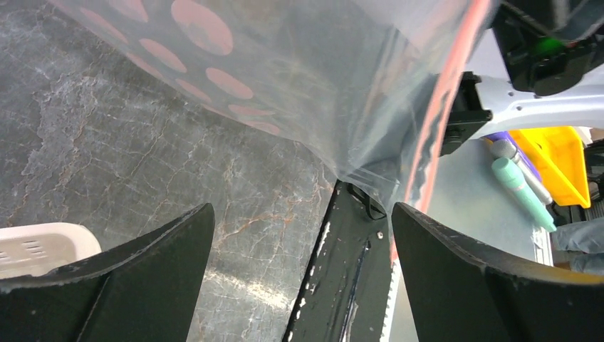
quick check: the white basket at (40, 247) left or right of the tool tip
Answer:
left
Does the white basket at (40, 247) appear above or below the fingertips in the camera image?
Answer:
below
